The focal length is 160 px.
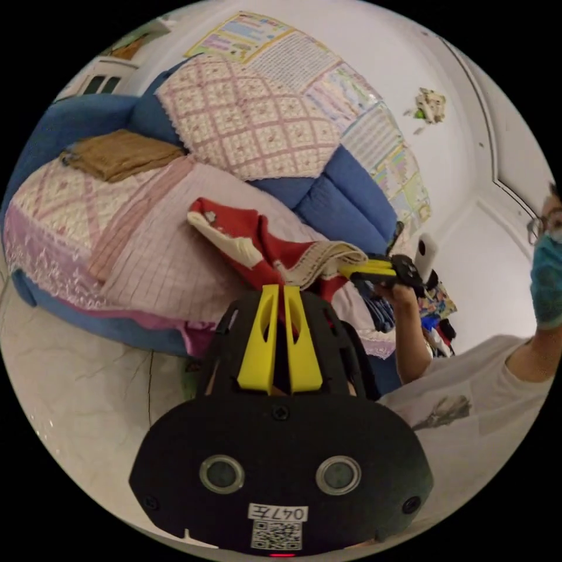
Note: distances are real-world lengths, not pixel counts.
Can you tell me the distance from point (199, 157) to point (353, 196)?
115.4cm

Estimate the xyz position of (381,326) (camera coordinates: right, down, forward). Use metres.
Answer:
(0.565, 0.230, 0.844)

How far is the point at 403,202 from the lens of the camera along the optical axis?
182.5 cm

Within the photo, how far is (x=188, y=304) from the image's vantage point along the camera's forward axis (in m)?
0.294

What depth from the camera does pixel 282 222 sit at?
851mm

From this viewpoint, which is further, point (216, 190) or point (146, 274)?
point (216, 190)

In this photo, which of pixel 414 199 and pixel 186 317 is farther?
pixel 414 199

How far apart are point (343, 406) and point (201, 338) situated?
385mm

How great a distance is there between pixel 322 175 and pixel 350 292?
855 mm

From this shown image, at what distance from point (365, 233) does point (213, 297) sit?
149.2cm

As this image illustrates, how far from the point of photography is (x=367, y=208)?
1280 millimetres

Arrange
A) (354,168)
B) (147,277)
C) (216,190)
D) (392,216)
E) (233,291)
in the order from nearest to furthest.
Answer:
(147,277) < (233,291) < (216,190) < (354,168) < (392,216)

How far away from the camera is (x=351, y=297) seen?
818 mm

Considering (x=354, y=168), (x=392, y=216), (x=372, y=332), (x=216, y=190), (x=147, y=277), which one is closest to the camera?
(x=147, y=277)

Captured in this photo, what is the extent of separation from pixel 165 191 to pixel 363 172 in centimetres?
143.4

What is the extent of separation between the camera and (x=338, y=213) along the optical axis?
1174 mm

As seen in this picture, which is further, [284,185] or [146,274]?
[284,185]

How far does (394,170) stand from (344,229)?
128.8 cm

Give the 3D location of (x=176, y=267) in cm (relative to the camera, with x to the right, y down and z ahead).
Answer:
(-23.3, -4.3, 31.0)

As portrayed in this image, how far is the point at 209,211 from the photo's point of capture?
42.2cm

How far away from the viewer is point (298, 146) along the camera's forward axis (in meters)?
0.788

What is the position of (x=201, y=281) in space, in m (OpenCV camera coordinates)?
(-0.184, -0.013, 0.340)

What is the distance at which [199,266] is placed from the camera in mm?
353
